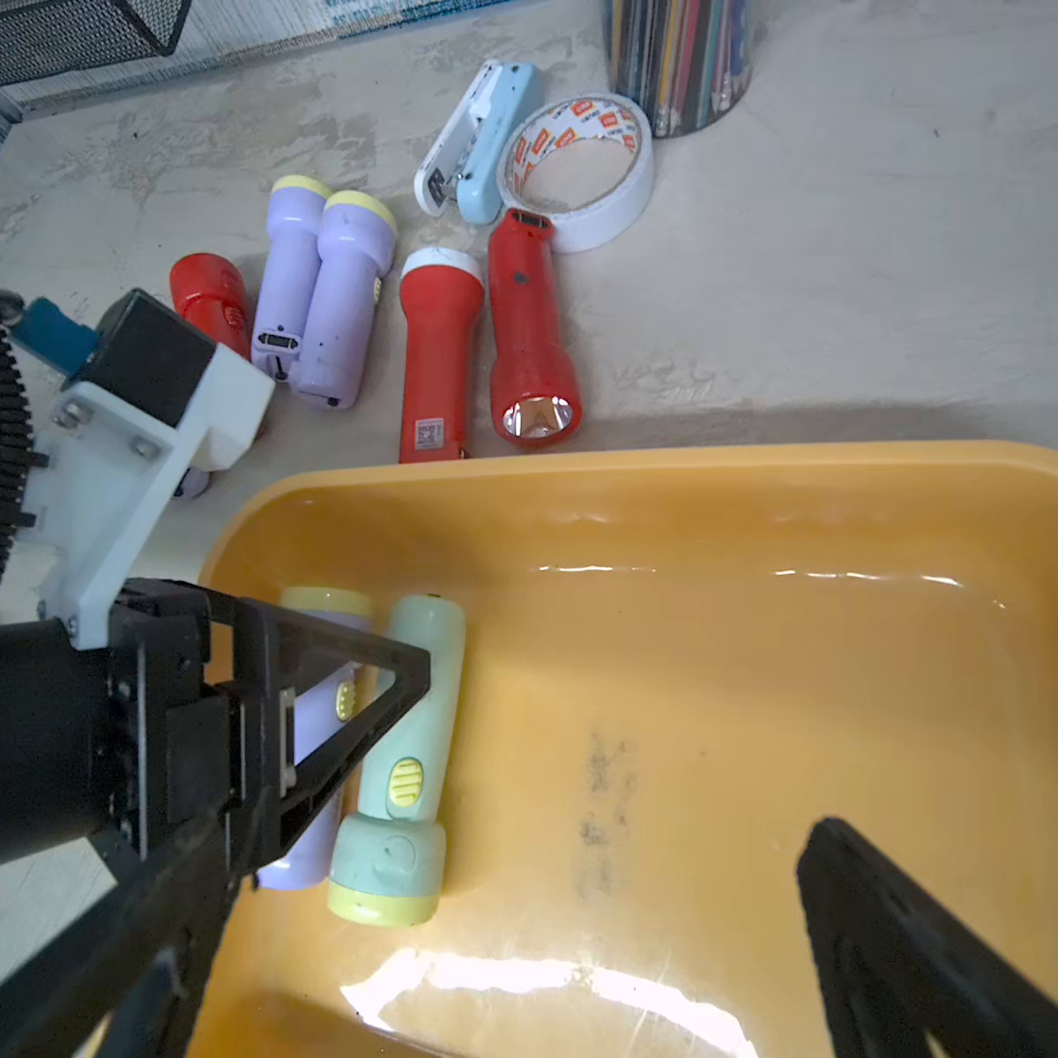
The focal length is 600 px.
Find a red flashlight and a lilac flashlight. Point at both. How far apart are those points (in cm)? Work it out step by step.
Red flashlight: pixel (535, 383), depth ≈ 29.0 cm
Lilac flashlight: pixel (359, 226), depth ≈ 35.9 cm
Gap across the image ≈ 14.7 cm
Depth gap = 35.9 − 29.0 = 6.9 cm
Distance = √(gap across the image² + depth gap²) = √(14.7² + 6.9²) = 16.2 cm
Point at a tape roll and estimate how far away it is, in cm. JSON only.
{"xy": [599, 115], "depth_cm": 36.2}
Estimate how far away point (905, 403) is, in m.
0.271
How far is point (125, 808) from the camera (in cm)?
15.3
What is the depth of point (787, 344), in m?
0.297
